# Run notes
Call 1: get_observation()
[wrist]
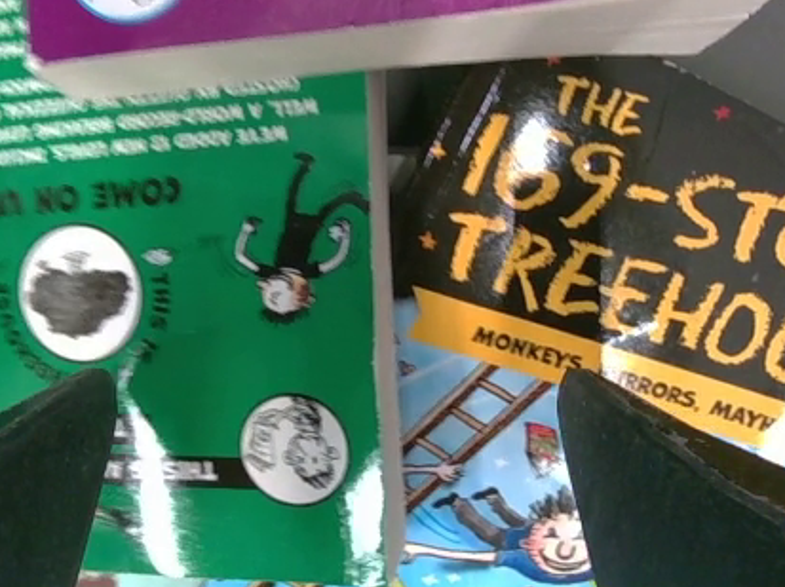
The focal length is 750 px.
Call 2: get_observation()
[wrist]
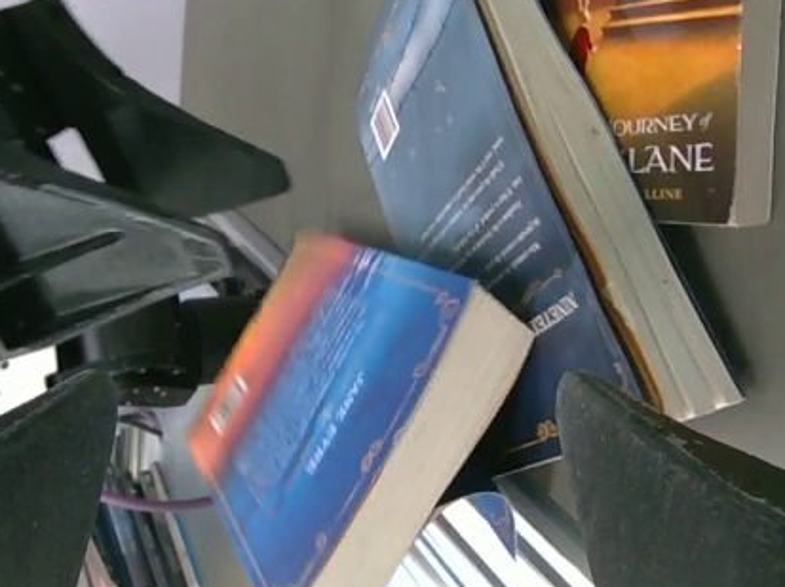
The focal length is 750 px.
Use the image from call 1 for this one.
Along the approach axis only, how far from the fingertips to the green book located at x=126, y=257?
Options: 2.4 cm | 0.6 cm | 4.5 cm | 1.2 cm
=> 2.4 cm
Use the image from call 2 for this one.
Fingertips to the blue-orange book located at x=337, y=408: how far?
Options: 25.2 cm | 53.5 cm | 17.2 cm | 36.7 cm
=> 17.2 cm
